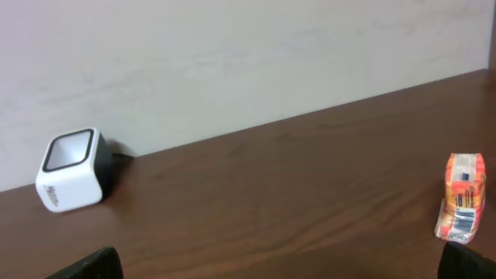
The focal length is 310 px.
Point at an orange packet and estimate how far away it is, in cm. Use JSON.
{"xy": [462, 197], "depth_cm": 26.9}
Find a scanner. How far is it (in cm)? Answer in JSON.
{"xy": [71, 170], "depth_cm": 45.9}
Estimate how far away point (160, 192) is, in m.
0.48
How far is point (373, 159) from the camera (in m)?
0.45
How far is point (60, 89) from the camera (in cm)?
52.9
